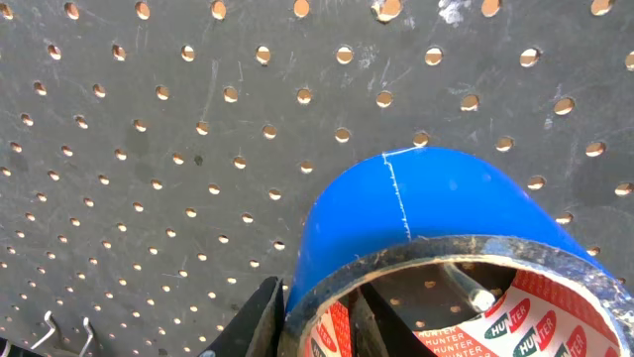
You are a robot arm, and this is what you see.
how far apart the surface at (316,135) and the roll seen at (426,214)
(in cm) Round it. Digits only.

6

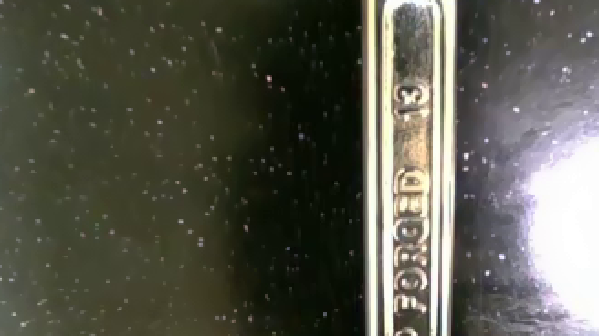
how far apart the surface at (581,108) and the surface at (570,223)
(in cm) Round it. Digits only.

2

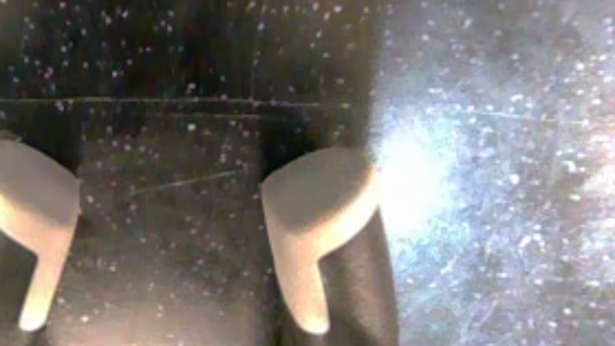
how far apart the surface at (331,212) and the pale handles seen at (20,221)
(in cm) Round it. Digits only.

3

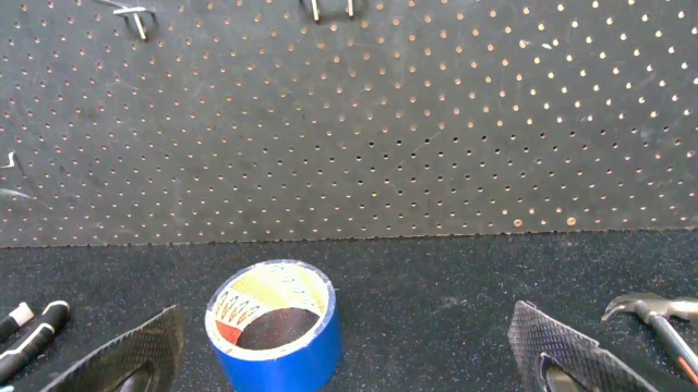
how far apart the surface at (466,228) and the surface at (286,223)
(in cm) Round it. Digits only.

19

